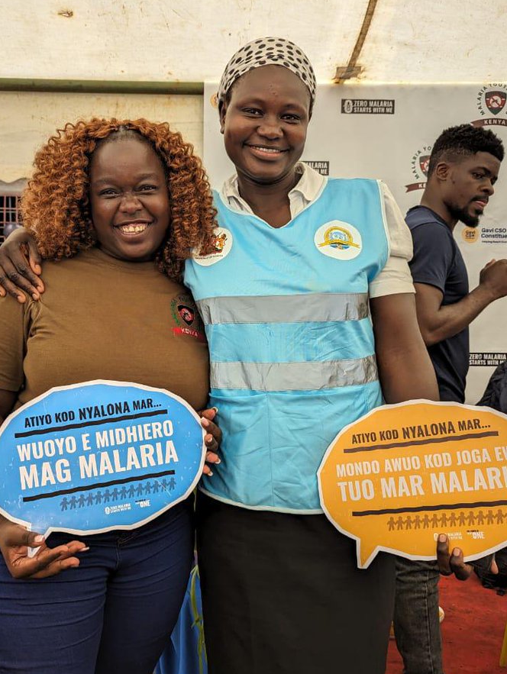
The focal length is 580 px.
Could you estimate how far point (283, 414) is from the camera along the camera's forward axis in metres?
1.23

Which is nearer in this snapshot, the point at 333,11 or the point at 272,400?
the point at 272,400

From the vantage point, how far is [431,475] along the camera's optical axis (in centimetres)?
129

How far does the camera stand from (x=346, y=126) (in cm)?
311

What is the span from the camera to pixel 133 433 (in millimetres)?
1213

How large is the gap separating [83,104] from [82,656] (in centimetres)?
244

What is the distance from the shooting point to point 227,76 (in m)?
1.39

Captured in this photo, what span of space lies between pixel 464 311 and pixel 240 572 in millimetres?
1131

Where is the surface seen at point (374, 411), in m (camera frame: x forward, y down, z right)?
(1.24, 0.16, 0.26)

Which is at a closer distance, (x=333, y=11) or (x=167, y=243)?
(x=167, y=243)

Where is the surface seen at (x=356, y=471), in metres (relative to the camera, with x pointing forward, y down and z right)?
(1.24, 0.28, 0.22)

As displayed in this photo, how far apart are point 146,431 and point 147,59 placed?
211cm

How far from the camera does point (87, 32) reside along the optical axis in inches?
98.1

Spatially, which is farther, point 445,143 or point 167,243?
point 445,143

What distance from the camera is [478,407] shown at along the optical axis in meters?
1.35

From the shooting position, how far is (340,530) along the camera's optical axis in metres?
1.25

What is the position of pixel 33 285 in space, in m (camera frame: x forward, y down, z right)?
(1.24, -0.11, -0.48)

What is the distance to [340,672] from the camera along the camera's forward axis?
1276mm

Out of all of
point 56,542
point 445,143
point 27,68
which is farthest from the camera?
point 27,68

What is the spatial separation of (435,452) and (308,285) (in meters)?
0.46

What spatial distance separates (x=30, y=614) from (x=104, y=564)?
6.9 inches

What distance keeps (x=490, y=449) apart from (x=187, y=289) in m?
0.78

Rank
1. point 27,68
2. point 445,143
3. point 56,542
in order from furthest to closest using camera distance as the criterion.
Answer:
point 27,68 → point 445,143 → point 56,542
